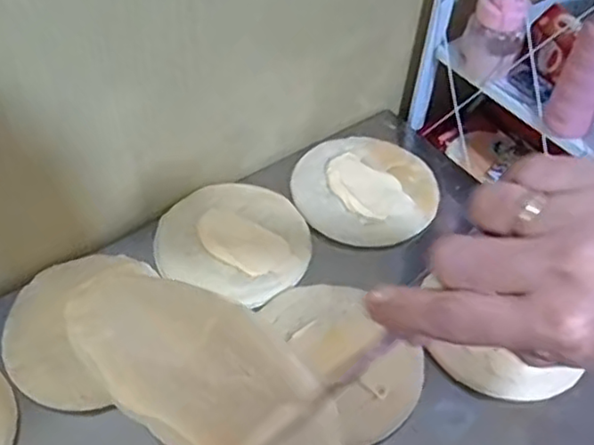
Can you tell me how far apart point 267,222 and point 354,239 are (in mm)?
119

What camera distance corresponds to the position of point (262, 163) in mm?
954

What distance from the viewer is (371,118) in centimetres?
103.5

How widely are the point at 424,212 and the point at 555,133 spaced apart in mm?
193

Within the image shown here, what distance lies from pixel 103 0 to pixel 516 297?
0.526 meters

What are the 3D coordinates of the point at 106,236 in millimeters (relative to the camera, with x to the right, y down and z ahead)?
(-249, 18, 836)

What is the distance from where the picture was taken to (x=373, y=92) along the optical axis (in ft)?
3.346

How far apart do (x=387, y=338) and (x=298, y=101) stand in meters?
0.707

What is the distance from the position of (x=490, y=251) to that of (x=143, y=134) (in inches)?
23.98

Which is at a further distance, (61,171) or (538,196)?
(61,171)

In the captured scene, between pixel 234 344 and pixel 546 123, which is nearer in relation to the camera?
pixel 234 344

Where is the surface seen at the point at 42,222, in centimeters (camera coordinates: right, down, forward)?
(-30.2, -0.1, 75.6)

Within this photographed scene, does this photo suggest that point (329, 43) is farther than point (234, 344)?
Yes

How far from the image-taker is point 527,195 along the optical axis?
244 mm

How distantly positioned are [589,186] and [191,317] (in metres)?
0.233

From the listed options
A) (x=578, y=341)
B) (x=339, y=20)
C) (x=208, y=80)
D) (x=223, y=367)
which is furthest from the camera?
(x=339, y=20)

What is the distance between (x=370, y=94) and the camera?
101.9 centimetres

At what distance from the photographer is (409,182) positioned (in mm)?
930

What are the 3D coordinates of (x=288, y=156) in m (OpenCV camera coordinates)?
(-0.014, -0.100, 0.976)

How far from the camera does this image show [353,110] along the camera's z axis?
3.354 feet

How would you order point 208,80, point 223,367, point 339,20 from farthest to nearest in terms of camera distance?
point 339,20 > point 208,80 > point 223,367

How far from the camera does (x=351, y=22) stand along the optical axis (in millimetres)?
945

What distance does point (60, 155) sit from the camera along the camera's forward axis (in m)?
0.697
